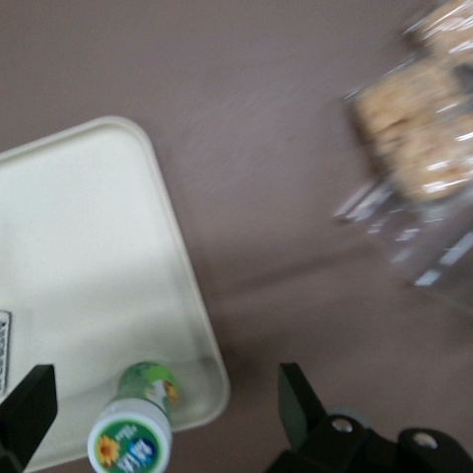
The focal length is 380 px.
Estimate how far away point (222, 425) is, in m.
0.334
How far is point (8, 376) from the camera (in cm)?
33.6
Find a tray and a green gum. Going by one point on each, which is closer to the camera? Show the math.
Tray: at (72, 227), depth ≈ 32.1 cm
Green gum: at (133, 434), depth ≈ 24.2 cm
Comparison: 24.2 < 32.1
Closer: green gum
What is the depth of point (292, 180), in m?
0.312
